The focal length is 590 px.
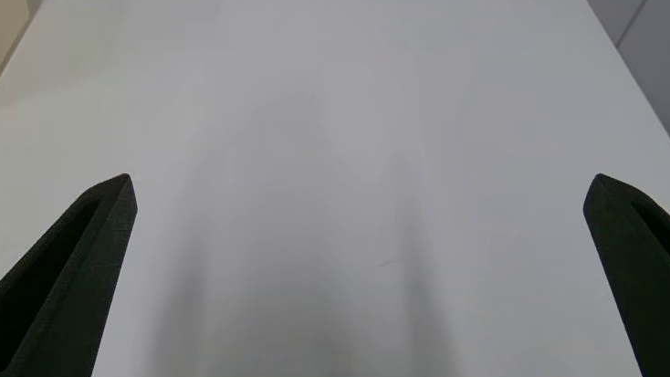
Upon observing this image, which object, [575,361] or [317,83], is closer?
[575,361]

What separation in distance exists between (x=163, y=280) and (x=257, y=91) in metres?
0.152

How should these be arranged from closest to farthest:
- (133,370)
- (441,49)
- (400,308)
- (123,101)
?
(133,370) < (400,308) < (123,101) < (441,49)

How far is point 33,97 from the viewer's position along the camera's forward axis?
33.1cm

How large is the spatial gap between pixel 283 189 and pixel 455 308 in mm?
107

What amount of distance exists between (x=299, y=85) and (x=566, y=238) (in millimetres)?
182

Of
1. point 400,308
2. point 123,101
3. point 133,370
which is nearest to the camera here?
point 133,370

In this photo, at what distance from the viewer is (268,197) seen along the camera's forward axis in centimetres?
30.5

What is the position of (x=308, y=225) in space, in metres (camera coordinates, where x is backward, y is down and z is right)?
(-0.296, 0.019, -0.014)

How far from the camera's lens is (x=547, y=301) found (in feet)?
0.932

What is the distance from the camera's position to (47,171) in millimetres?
292

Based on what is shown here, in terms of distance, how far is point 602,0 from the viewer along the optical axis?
90.1 cm

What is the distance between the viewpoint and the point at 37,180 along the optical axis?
28.7 cm

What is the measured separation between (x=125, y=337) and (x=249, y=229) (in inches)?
3.14

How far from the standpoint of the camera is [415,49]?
431 mm

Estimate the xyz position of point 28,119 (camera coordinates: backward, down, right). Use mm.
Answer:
(-317, -38, -169)

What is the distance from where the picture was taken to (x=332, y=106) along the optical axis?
368 millimetres

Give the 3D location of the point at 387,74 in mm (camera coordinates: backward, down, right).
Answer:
(-405, -76, 35)

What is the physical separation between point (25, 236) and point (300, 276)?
12.8 centimetres

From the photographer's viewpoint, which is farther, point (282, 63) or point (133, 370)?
point (282, 63)

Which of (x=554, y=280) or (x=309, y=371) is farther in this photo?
(x=554, y=280)

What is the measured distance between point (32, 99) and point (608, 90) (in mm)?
382

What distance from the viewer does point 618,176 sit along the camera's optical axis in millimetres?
364
